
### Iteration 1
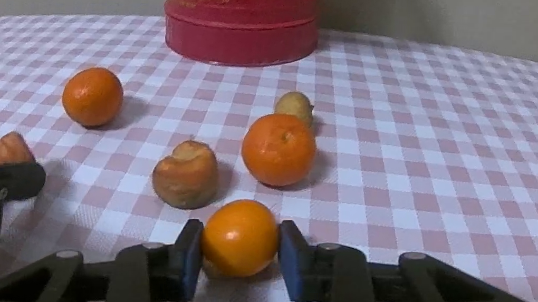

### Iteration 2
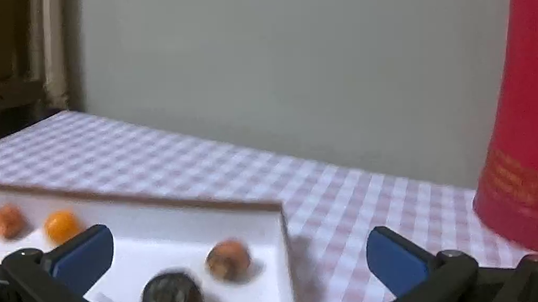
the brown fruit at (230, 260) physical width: 3 centimetres
